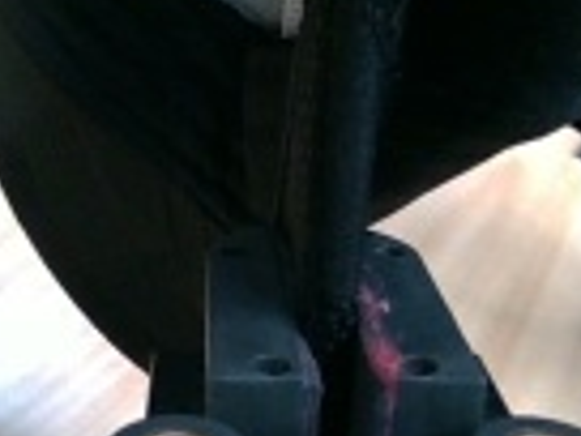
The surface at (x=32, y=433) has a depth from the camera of 246 mm.
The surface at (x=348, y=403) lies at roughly 91 mm from the camera.
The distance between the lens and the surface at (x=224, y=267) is 98 mm.
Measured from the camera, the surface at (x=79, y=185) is 155 mm away.
